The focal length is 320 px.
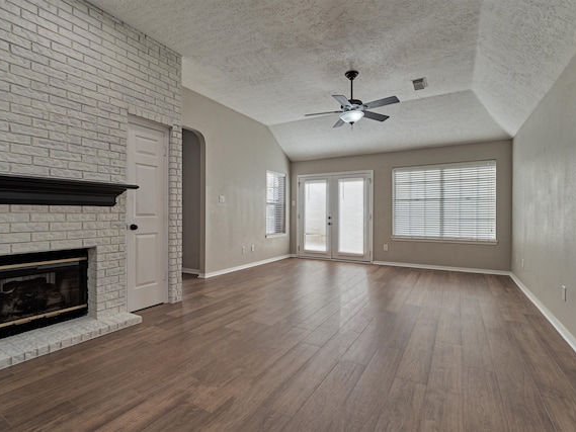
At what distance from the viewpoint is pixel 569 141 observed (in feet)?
9.49

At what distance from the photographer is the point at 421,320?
3.38m

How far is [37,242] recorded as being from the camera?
267 centimetres

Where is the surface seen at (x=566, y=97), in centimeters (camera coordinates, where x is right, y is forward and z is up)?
(254, 295, 108)

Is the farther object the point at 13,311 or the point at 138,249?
the point at 138,249

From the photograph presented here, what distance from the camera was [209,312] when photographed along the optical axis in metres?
3.55

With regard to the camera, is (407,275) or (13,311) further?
(407,275)

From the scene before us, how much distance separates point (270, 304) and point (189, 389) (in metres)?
1.93

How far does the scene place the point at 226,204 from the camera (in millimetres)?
5750

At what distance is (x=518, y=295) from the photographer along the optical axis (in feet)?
14.5

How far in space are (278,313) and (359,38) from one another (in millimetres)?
3162

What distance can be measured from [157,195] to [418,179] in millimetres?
5307

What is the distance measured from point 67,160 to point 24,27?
1094 millimetres

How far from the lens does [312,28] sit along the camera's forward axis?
3.32 meters

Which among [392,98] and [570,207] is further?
[392,98]

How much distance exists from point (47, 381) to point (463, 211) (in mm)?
6750

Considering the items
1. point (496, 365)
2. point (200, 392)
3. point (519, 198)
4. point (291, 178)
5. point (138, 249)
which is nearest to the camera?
point (200, 392)

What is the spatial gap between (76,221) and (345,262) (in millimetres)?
5564

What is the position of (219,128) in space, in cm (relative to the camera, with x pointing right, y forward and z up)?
(-122, 554, 153)

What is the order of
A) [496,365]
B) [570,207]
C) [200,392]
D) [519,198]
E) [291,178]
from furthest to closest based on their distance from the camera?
[291,178], [519,198], [570,207], [496,365], [200,392]

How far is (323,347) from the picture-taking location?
266cm

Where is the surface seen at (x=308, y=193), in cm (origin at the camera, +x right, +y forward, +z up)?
(50, 798, 56)

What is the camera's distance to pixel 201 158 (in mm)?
5270
